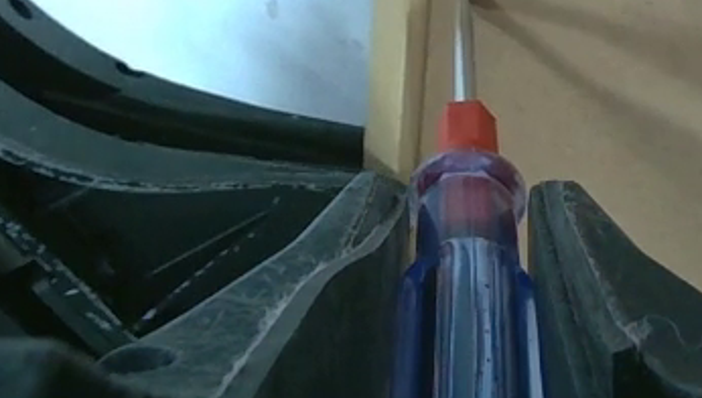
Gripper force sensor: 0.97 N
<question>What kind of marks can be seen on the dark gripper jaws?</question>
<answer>Pale scuffs and scratches</answer>
<question>the depth at point (354, 68)? In centimeters, please. Answer in JSON.</question>
<answer>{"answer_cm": 28.1}</answer>
<question>Can you measure the screwdriver near (465, 273) to point (573, 226)? In centimeters, please. Answer in JSON.</question>
<answer>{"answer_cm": 1.6}</answer>
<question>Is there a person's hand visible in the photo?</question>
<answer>No, there is no hand in view.</answer>
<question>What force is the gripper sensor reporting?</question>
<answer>0.97 N</answer>
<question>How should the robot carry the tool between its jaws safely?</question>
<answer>Keep a firm grip on the handle and point the metal shaft away from people.</answer>
<question>From this vantage point, how far off is point (455, 327)? In centimeters, please. Answer in JSON.</question>
<answer>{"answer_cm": 11.2}</answer>
<question>i need the depth for the screwdriver near (465, 273)
In centimeters, please. Answer in JSON.</question>
<answer>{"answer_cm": 12.0}</answer>
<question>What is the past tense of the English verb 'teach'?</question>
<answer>Taught</answer>
